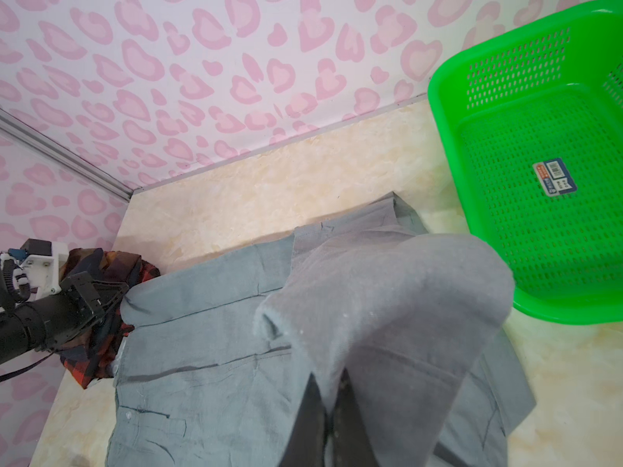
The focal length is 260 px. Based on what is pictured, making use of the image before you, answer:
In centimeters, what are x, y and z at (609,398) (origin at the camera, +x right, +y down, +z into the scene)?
(30.6, 15.9, 24.9)

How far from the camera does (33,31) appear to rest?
494mm

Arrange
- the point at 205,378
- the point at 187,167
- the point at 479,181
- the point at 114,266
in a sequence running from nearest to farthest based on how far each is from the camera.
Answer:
1. the point at 479,181
2. the point at 205,378
3. the point at 114,266
4. the point at 187,167

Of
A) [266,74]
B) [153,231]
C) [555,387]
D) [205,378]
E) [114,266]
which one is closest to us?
[555,387]

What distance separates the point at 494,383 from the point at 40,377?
3.076ft

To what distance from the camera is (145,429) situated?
47.0 cm

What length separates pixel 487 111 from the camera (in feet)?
1.391

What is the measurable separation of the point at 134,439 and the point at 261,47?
691 millimetres

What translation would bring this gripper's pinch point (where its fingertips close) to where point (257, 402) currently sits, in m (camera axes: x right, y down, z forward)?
(-0.084, 0.189, 0.304)

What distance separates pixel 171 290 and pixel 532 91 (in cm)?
70.7

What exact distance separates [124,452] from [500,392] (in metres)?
0.600

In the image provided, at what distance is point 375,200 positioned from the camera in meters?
0.456

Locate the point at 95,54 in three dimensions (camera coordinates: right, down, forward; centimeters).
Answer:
(-40.7, -31.7, 52.0)

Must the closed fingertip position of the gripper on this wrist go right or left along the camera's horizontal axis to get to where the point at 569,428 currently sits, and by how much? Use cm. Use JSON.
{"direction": "right", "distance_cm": 26.3}

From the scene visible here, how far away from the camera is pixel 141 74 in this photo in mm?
546

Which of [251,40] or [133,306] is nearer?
[251,40]

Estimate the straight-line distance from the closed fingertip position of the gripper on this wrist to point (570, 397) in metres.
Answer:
0.339

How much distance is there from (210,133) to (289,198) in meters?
0.283

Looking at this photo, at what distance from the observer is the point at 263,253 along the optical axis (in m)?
0.479

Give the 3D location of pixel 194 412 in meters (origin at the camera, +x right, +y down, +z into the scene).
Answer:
(-0.192, 0.278, 0.443)

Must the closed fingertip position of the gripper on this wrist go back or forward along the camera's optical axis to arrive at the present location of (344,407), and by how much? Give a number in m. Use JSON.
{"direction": "back", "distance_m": 0.022}

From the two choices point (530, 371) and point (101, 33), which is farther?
point (101, 33)

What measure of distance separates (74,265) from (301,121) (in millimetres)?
608

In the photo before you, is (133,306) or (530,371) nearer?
(530,371)

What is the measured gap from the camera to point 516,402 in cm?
27.4

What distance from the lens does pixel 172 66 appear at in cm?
52.9

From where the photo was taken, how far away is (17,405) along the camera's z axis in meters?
0.613
